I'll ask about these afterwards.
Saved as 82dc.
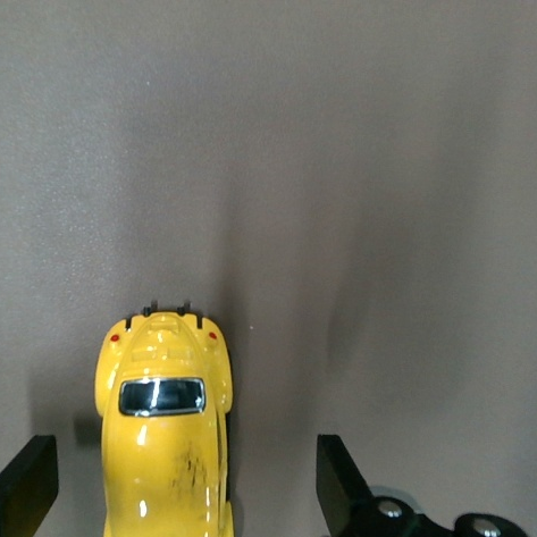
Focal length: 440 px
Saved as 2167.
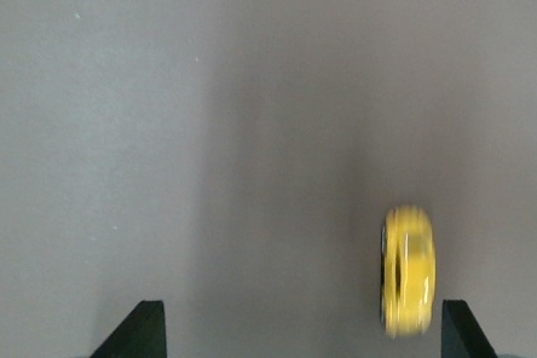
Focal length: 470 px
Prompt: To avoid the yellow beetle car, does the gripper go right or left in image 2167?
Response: Left

